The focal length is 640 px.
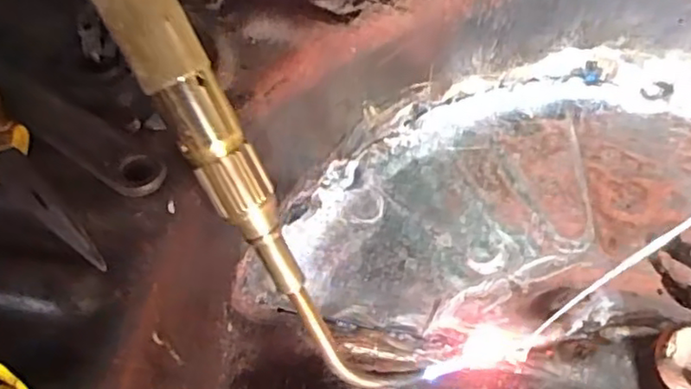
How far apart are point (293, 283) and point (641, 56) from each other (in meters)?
0.386

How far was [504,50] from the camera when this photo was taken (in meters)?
0.500

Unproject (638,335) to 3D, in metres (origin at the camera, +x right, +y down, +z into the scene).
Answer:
(0.193, 0.094, 0.410)

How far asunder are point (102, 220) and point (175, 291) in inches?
2.13

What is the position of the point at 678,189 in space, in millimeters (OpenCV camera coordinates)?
(257, -2, 494)

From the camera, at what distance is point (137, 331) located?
0.317 metres

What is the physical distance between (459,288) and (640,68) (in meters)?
0.240

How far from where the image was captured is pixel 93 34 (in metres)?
0.417

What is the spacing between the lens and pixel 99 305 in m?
0.311

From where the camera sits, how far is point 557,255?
467 mm

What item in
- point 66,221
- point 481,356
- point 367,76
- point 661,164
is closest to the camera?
point 66,221

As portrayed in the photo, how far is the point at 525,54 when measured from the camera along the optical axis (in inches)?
20.01

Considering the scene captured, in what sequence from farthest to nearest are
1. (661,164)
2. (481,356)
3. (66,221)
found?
1. (661,164)
2. (481,356)
3. (66,221)

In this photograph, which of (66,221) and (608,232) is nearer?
(66,221)

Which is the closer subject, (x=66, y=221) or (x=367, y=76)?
(x=66, y=221)

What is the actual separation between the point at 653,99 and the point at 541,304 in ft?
0.710

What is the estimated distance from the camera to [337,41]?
0.432 metres

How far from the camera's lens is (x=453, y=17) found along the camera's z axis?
465 mm

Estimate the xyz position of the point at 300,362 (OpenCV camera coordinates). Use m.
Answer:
(-0.031, 0.118, 0.436)

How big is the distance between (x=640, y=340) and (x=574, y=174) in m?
0.149

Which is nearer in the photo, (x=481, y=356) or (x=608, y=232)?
(x=481, y=356)

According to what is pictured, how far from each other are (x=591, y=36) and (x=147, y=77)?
38.2 cm

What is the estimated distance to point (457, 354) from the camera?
16.84 inches
